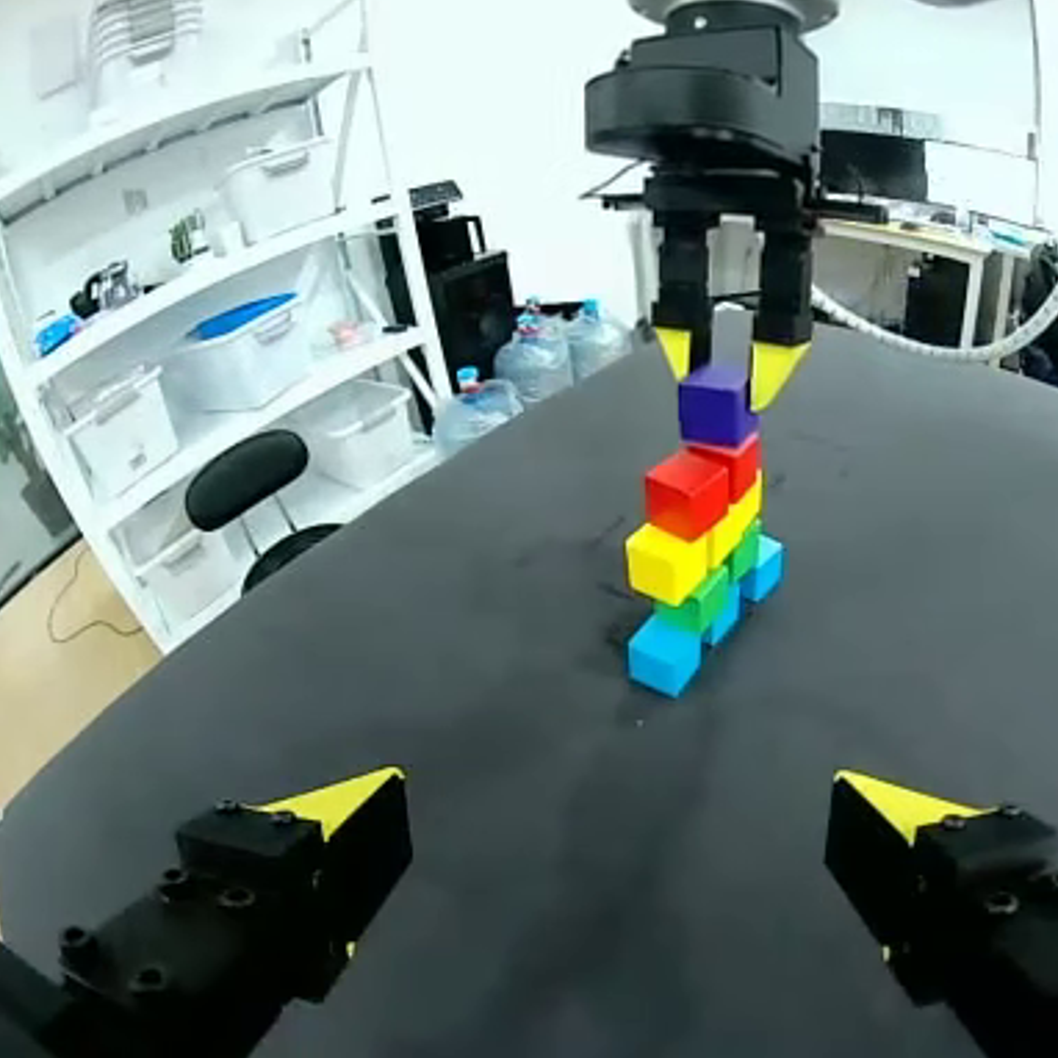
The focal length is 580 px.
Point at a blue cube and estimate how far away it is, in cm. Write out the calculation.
Pixel: (660, 652)
Endpoints: (630, 641), (695, 671)
Apparent size = √((695 − 630)² + (671 − 641)²) = 72 px
Physical size ≈ 4.0 cm
Distance from the camera = focal length × physical size ÷ apparent size = 580 × 4.0 ÷ 72 = 32.2 cm
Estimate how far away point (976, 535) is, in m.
0.404
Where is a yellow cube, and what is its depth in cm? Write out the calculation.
Pixel: (666, 566)
Endpoints: (626, 557), (704, 575)
Apparent size = √((704 − 626)² + (575 − 557)²) = 80 px
Physical size ≈ 4.1 cm
Distance from the camera = focal length × physical size ÷ apparent size = 580 × 4.1 ÷ 80 = 29.7 cm
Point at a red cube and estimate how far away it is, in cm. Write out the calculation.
Pixel: (685, 486)
Endpoints: (646, 474), (723, 513)
Apparent size = √((723 − 646)² + (513 − 474)²) = 86 px
Physical size ≈ 4.4 cm
Distance from the camera = focal length × physical size ÷ apparent size = 580 × 4.4 ÷ 86 = 29.7 cm
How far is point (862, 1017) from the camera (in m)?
0.176
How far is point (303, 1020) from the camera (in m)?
0.181
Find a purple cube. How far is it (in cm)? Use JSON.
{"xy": [715, 414], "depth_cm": 26.2}
